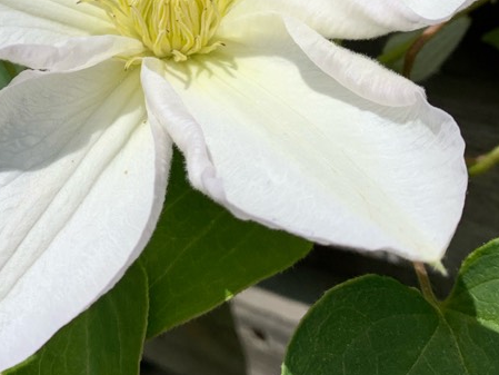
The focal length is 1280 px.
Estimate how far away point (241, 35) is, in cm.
23.3
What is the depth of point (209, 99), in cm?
22.2
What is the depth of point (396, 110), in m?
0.204
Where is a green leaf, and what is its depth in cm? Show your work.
Position in the image: (206, 255)
Opposite edges: (148, 277), (303, 239)
Size in the image = √((303 − 148)² + (277 − 239)²) = 160 px
Physical size ≈ 3.1 cm
Distance = focal length × physical size / size in the image = 1280 × 3.1 / 160 = 24.8 cm
